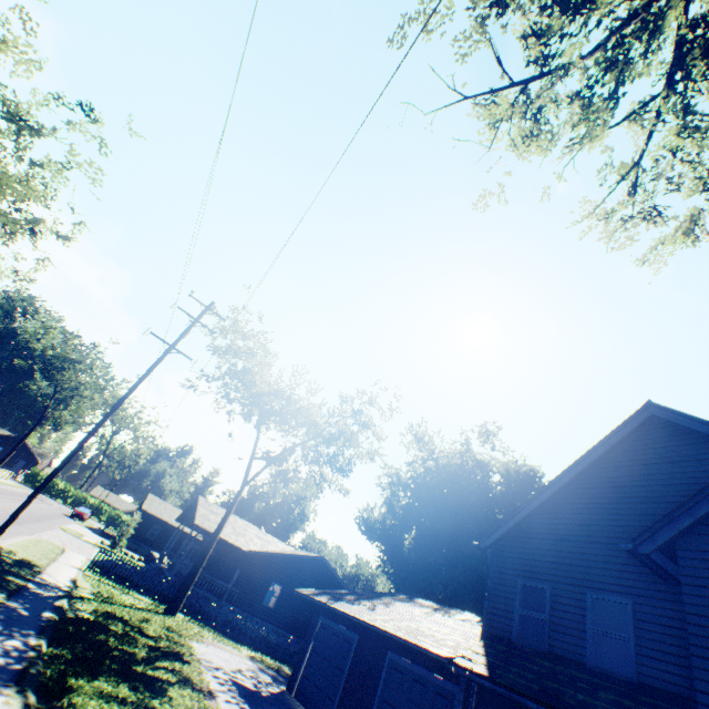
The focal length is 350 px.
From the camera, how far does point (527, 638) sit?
11.3 m

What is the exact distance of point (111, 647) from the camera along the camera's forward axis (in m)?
10.3

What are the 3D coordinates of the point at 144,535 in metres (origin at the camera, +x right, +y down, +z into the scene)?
(-27.96, 24.13, 47.22)

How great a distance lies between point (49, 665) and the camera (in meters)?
7.61

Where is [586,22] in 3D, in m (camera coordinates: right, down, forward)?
(4.84, -6.92, 7.40)

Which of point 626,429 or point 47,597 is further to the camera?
point 47,597

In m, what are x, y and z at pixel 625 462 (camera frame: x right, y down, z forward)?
(7.99, 3.19, 10.46)

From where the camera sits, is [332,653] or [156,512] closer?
[332,653]

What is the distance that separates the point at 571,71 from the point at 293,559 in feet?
108

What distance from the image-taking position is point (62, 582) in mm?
14188

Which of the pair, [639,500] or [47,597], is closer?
[639,500]

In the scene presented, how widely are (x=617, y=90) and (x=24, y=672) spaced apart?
54.7 ft

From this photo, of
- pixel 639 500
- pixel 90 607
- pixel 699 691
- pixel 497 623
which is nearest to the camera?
pixel 699 691

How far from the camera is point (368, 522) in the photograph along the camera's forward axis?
1858 inches

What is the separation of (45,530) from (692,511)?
117 ft

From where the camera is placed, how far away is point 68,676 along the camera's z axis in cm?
752

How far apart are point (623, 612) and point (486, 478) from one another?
2900cm

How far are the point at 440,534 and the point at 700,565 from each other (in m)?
37.4

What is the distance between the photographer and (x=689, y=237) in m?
11.0

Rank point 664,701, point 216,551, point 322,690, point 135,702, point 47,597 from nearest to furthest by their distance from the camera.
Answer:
point 664,701, point 135,702, point 47,597, point 322,690, point 216,551

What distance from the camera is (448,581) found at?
123 ft

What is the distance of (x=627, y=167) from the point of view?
9773 millimetres

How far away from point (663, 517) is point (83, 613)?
57.1 ft
